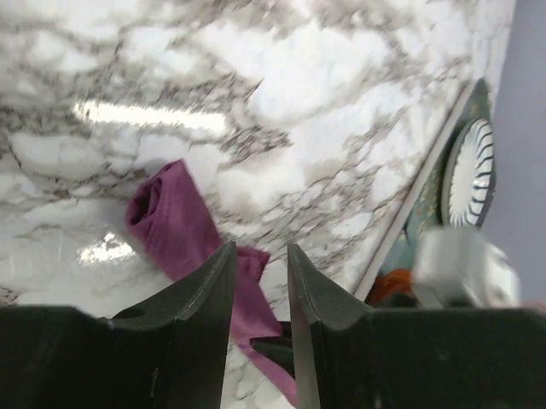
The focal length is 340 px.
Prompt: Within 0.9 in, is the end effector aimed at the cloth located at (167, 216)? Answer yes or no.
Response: No.

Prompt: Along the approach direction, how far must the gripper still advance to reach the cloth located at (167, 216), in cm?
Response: 3.2 cm.

